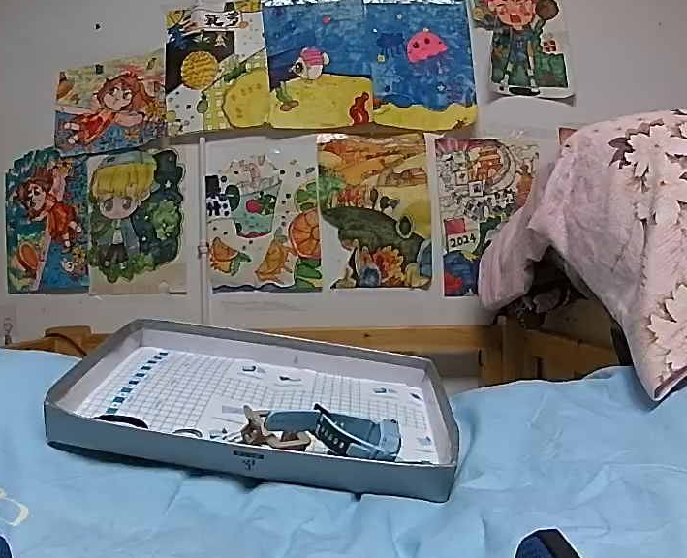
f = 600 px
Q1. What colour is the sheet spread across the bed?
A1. The sheet is light blue.

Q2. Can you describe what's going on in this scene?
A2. A shallow open box holding a few small items rests on a bed. Behind it, a white wall is covered with colourful, childlike drawings, including cartoon figures and an undersea scene. On the right, a floral-patterned cloth is draped over something.

Q3. Say the depth of the spot at (278,450). I need it in centimeters. A rough figure will do. Tell me briefly.
A3. Looks like 44 cm.

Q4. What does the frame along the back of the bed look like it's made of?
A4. Light-coloured wood.

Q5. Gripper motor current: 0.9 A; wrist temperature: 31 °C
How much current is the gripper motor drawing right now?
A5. The gripper motor is drawing 0.9 A.

